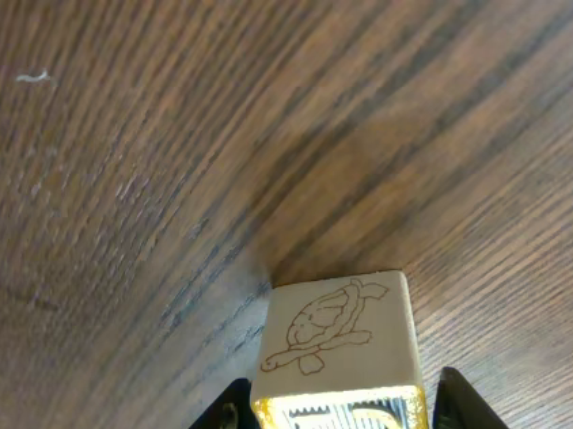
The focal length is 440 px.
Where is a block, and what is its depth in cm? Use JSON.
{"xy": [337, 388], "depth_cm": 7.5}
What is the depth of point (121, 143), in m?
0.082
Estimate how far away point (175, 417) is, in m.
0.131
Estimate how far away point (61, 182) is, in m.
0.087
